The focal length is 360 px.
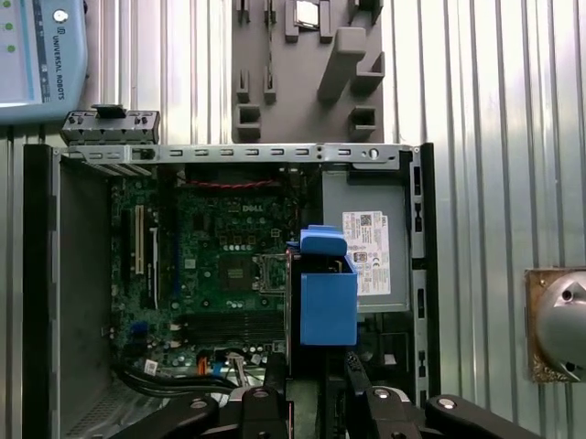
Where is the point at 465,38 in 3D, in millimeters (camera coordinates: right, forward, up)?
(248, 516, 267)

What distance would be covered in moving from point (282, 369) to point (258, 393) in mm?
25

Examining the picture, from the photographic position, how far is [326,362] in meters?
0.131

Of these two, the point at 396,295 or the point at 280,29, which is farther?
the point at 280,29

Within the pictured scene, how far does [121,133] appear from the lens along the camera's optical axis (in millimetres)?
350

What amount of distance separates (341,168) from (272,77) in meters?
0.206

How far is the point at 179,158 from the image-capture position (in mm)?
313

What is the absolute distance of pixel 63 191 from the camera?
0.340 meters

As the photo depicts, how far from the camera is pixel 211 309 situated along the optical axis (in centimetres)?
46.1

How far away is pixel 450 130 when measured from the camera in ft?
1.668

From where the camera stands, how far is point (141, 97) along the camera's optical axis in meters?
0.484

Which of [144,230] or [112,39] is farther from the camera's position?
[112,39]

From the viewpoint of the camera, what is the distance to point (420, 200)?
13.01 inches

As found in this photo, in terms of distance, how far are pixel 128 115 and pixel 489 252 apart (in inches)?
19.23

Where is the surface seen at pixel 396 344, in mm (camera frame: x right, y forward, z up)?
(97, 337, -113)

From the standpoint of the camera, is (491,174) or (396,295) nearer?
(396,295)

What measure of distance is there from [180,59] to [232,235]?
9.87 inches

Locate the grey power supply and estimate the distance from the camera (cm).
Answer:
(366, 251), 33.6 cm
